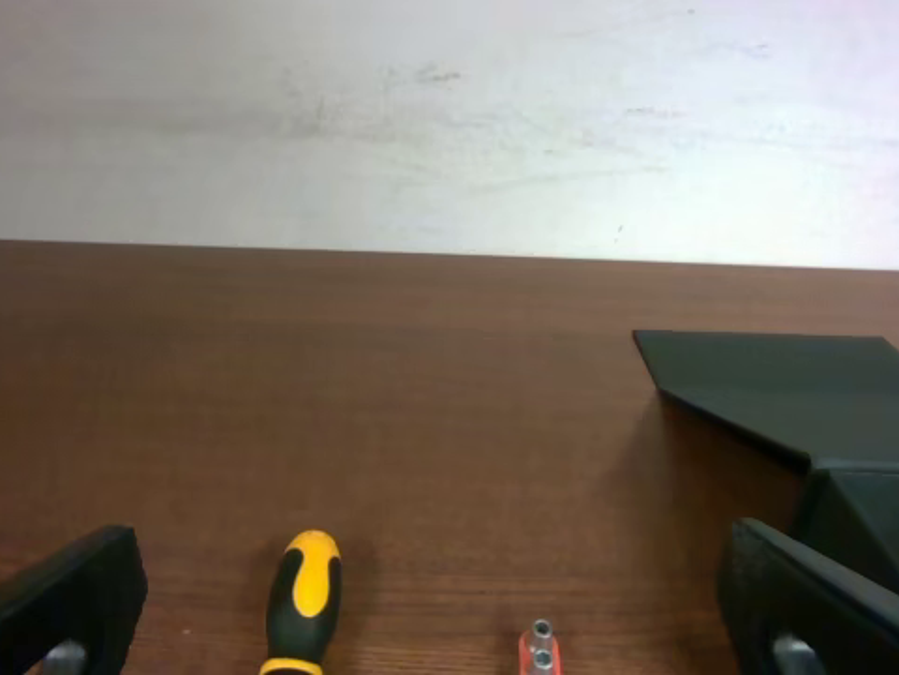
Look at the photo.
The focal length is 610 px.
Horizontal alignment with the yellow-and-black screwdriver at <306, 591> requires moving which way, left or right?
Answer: Left
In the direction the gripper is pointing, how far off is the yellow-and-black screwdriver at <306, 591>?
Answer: 10.7 centimeters
